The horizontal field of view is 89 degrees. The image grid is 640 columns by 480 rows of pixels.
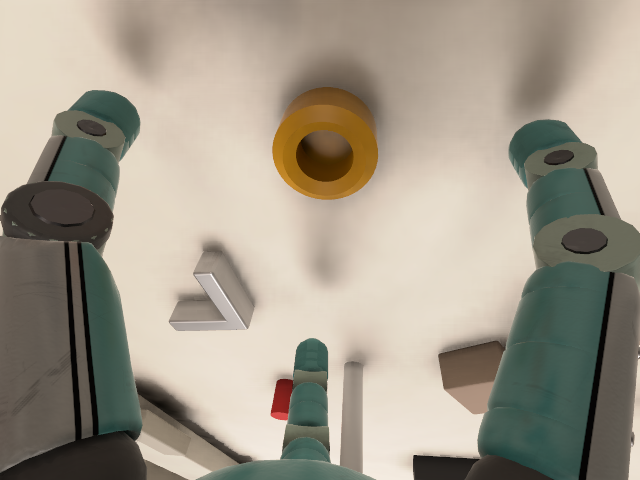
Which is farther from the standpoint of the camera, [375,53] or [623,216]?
[623,216]

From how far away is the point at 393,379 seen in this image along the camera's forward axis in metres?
0.29

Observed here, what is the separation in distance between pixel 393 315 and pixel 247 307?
9.8 cm

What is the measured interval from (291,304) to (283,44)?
0.517ft

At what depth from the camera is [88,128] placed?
3.43 inches

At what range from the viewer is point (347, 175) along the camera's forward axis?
0.13 metres

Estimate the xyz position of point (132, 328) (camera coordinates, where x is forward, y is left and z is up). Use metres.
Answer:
(0.271, 0.156, -0.073)

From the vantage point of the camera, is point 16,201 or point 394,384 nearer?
point 16,201

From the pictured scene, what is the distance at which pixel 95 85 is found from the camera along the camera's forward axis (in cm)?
12.9

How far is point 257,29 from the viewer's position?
110 millimetres

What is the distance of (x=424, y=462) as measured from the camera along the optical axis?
447 millimetres

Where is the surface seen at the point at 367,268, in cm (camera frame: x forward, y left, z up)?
(19.0, -2.8, -1.7)

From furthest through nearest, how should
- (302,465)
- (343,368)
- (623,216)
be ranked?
(343,368) → (623,216) → (302,465)

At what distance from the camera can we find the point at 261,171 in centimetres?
15.0

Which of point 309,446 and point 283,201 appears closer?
point 309,446

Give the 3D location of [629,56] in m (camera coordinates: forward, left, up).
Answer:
(0.105, -0.100, 0.059)

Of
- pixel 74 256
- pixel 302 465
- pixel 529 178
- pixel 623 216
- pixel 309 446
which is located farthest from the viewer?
pixel 623 216

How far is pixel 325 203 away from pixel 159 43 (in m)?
0.09

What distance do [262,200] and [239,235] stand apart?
0.03m

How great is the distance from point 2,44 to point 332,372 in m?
0.29

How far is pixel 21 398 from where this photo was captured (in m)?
0.04

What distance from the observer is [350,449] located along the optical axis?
0.23m

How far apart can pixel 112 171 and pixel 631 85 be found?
16.6cm
